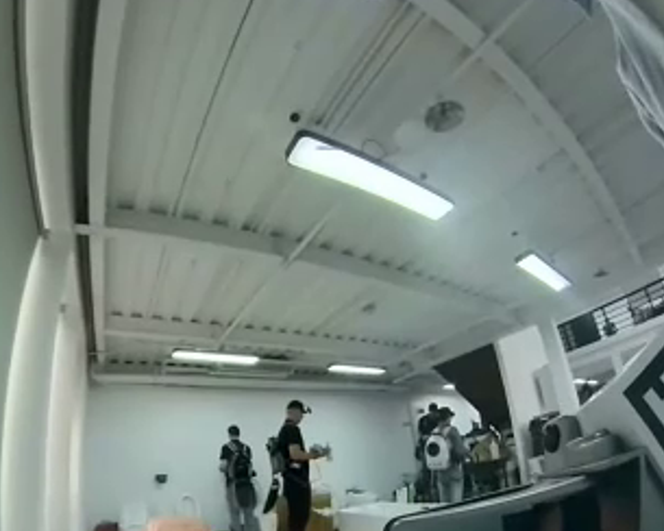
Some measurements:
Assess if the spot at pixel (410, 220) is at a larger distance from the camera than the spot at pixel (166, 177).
Yes.
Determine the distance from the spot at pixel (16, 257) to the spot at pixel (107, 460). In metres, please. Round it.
3.6
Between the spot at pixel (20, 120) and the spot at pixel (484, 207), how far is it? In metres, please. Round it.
3.4
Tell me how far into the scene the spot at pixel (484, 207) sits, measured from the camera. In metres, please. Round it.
3.1
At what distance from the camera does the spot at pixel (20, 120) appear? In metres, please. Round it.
1.1
